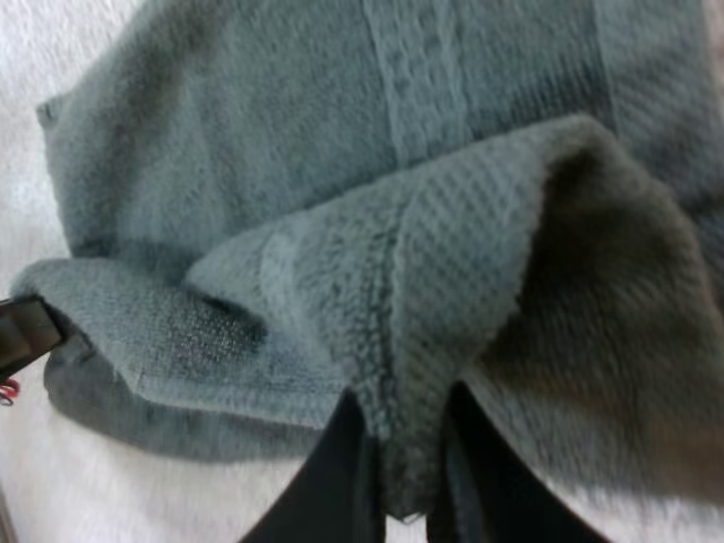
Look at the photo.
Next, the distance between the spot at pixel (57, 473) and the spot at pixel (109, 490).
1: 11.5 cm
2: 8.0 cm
2

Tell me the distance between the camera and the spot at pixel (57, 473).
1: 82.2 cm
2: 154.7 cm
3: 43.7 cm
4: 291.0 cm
3

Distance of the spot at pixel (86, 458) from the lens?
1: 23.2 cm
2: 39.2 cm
2

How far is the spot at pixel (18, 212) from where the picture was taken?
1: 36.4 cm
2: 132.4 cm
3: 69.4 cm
1

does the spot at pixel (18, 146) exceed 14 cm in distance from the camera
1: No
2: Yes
2

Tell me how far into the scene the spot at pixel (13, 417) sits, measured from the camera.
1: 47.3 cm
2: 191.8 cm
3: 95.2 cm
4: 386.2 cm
1

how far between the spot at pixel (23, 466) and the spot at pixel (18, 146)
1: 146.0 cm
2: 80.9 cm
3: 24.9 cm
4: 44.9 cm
3

